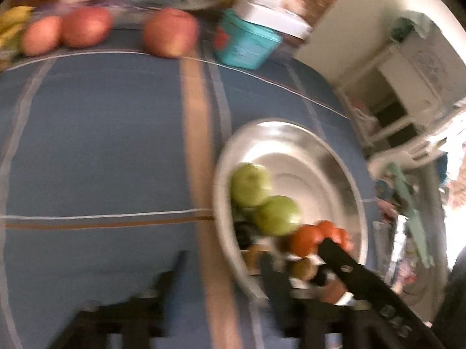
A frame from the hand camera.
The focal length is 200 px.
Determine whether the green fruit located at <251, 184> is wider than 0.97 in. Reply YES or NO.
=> YES
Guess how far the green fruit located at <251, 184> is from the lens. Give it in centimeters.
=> 15.3 cm
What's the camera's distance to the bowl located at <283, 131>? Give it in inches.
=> 8.8 in
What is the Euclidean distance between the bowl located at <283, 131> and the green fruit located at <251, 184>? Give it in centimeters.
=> 11.3 cm
